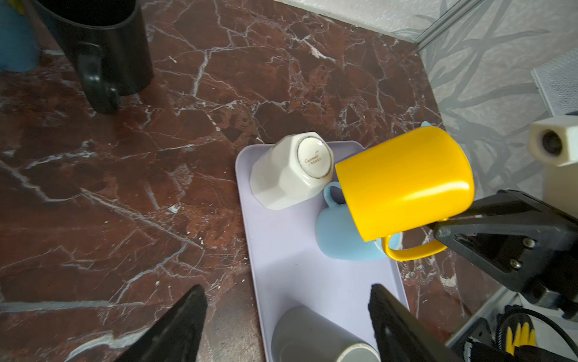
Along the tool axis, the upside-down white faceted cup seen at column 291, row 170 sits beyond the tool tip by 5.2 in.
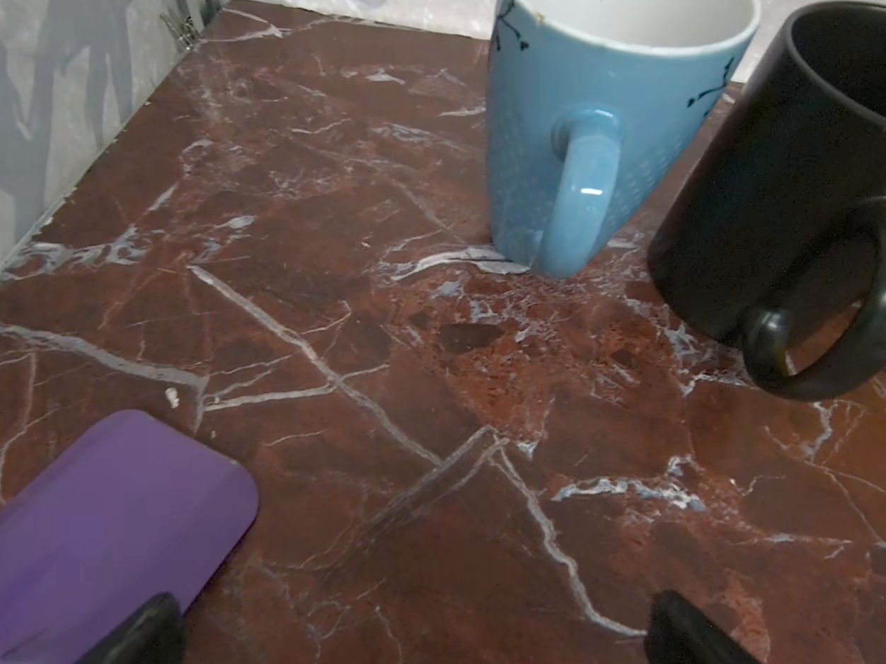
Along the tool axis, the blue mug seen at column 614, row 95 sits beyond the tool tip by 3.7 in.
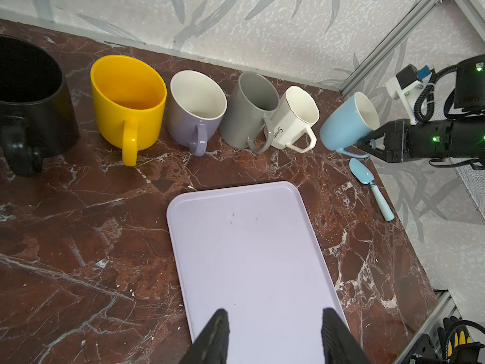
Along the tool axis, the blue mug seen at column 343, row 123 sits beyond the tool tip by 15.4 in.
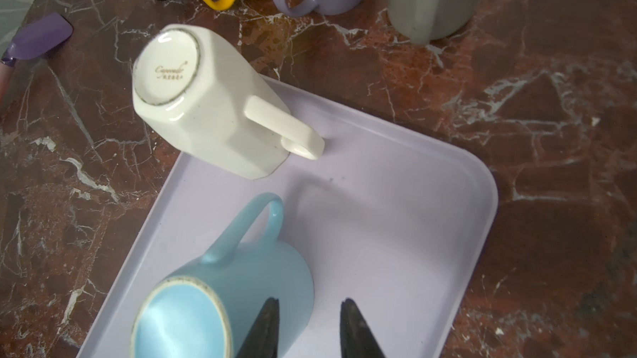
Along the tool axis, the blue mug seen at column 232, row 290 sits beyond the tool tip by 0.9 in.
